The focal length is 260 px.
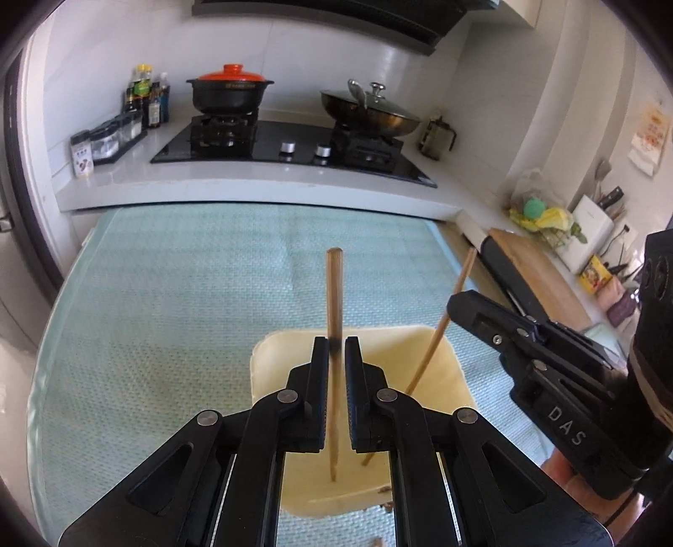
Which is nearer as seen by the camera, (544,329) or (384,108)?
(544,329)

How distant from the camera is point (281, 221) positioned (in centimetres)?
47.2

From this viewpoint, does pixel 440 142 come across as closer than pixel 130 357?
No

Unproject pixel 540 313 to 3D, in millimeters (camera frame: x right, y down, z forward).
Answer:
(409, 68, 392)

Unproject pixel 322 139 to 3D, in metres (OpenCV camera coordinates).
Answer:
(-0.037, -0.437, 0.731)

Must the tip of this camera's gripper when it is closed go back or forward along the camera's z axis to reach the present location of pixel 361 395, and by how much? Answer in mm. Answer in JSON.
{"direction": "back", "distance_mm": 52}

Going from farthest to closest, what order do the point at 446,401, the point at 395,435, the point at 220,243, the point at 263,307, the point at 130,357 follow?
the point at 220,243 → the point at 263,307 → the point at 130,357 → the point at 446,401 → the point at 395,435

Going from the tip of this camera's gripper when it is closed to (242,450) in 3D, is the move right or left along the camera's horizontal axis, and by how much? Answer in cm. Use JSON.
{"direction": "left", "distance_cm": 2.4}

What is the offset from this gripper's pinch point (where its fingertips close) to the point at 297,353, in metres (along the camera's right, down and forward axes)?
(-0.026, 0.018, 0.048)

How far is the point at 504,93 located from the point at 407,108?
1.425 ft

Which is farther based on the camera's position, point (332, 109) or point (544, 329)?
point (332, 109)

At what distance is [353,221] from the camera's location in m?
0.53

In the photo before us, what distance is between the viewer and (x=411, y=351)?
8.24 inches

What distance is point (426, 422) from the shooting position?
64 mm

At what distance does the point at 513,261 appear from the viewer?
47.1 centimetres

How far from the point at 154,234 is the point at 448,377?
47.6 cm

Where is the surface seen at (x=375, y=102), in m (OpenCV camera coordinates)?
(0.113, -0.477, 0.583)

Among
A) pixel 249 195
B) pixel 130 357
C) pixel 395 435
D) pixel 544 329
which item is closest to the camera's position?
pixel 395 435

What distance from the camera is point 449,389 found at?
186 millimetres

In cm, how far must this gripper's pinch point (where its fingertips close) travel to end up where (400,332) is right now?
9.2

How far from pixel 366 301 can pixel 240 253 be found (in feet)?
0.69

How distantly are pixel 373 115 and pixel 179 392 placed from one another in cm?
69.7

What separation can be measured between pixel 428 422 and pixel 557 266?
0.85m

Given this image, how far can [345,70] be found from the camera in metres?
0.76

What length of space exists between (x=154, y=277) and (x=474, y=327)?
1.290 ft

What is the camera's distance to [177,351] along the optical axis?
25.8 cm

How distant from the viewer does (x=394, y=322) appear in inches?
14.62
